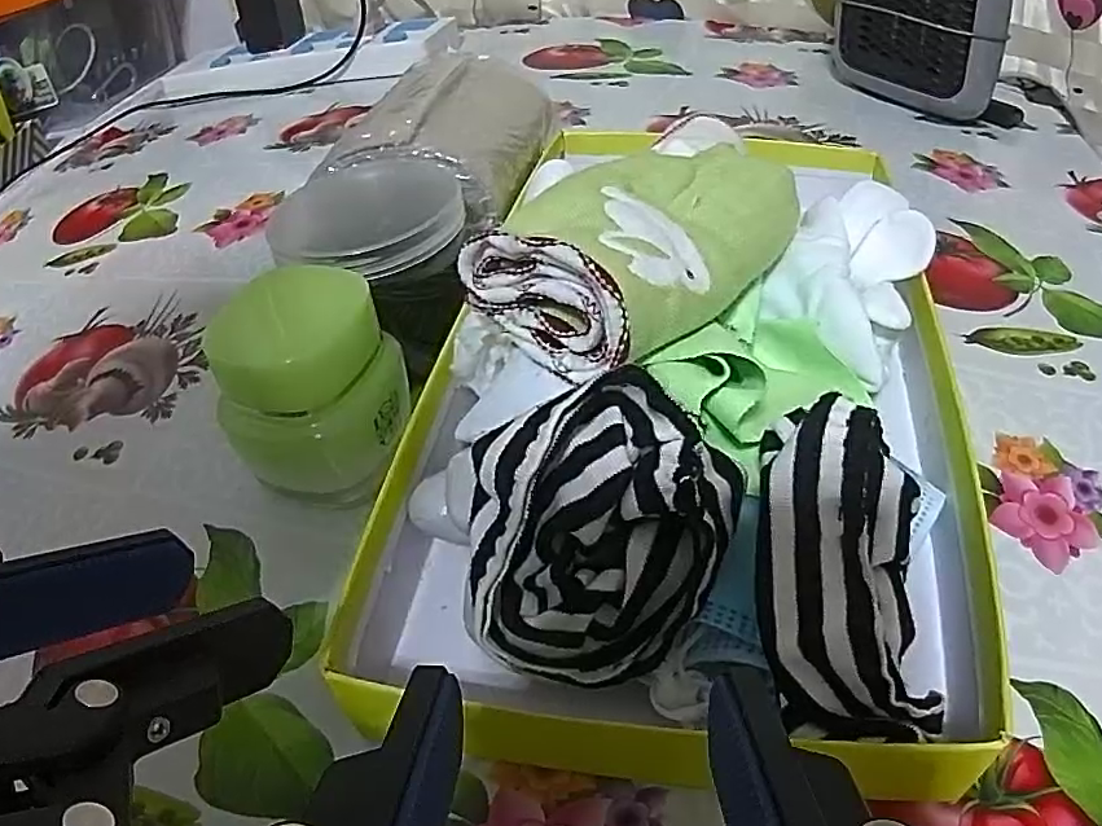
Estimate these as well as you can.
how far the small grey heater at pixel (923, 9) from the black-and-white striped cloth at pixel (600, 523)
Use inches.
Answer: 17.1 in
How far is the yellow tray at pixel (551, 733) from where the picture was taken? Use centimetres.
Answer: 16.5 cm
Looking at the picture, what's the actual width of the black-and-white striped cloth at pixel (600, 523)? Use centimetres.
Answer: 5.8 cm
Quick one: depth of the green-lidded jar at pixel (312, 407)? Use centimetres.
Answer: 21.2 cm
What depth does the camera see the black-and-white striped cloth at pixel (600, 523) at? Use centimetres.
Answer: 17.0 cm
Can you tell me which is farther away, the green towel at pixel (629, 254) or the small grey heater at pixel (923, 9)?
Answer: The small grey heater
